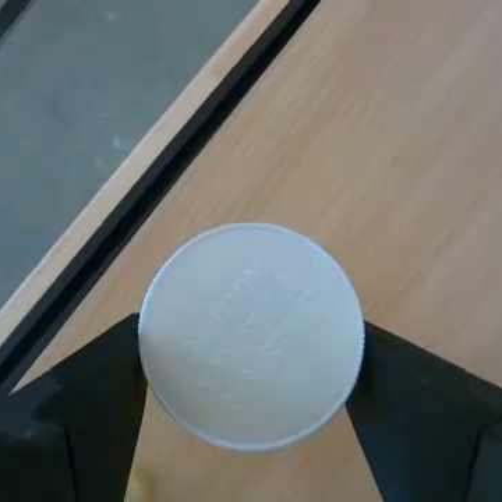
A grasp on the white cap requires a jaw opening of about 1.6 in.
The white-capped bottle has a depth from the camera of 3.3 in.
